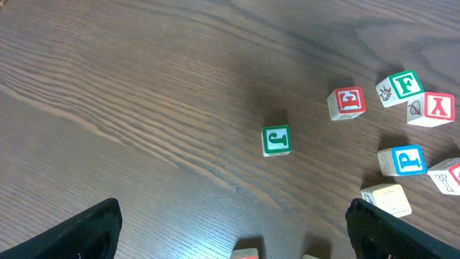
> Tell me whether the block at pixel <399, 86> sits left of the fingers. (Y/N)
N.
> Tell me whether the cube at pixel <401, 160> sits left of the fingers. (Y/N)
N.
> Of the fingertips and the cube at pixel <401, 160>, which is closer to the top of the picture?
The cube at pixel <401, 160>.
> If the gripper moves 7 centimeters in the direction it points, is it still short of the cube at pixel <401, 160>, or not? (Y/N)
Y.
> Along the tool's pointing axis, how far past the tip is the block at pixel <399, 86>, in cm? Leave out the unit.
18.4
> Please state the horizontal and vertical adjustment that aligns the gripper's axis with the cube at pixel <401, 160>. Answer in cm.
right by 17.9, down by 6.4
